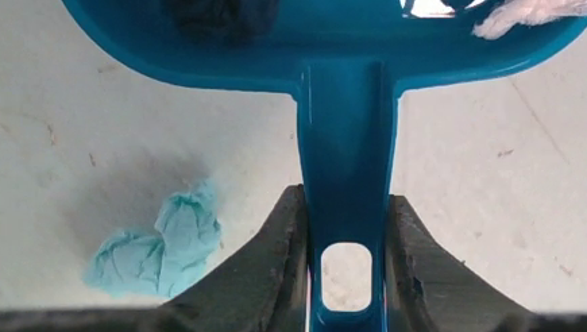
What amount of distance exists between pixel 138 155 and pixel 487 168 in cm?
14.3

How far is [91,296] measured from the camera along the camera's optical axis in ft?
0.84

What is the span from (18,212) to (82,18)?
164 mm

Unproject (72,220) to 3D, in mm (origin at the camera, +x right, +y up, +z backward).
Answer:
(-90, -22, -252)

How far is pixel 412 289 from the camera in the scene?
3.35 inches

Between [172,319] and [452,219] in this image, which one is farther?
[452,219]

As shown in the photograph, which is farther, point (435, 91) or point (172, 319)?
point (435, 91)

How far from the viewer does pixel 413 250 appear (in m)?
0.10

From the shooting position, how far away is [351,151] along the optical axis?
126mm

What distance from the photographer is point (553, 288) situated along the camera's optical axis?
237mm

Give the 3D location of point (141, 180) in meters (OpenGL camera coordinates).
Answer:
(-0.062, -0.006, -0.247)

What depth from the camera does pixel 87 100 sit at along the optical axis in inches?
9.60

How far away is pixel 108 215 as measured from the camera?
25.0 cm

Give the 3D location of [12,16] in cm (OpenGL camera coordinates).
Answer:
(-11.1, 6.0, -24.2)

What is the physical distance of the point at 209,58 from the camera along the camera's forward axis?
4.97 inches

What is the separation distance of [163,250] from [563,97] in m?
0.17

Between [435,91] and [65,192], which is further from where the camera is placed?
[65,192]

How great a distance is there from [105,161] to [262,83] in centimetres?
14.6

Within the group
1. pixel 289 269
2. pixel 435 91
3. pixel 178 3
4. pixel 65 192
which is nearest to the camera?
pixel 289 269

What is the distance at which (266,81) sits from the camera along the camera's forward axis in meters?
0.12

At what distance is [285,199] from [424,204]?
0.383ft

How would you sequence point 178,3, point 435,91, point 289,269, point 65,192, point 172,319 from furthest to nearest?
point 65,192, point 435,91, point 178,3, point 289,269, point 172,319
